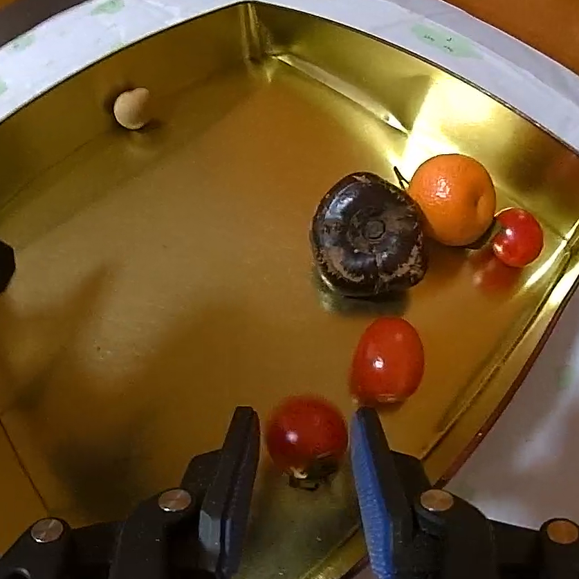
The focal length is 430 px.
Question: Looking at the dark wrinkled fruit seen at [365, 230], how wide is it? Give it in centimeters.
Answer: 4.4 cm

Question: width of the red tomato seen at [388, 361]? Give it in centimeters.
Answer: 2.6 cm

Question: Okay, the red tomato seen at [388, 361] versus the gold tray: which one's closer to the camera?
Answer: the red tomato

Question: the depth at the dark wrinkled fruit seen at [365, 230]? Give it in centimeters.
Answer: 16.5 cm

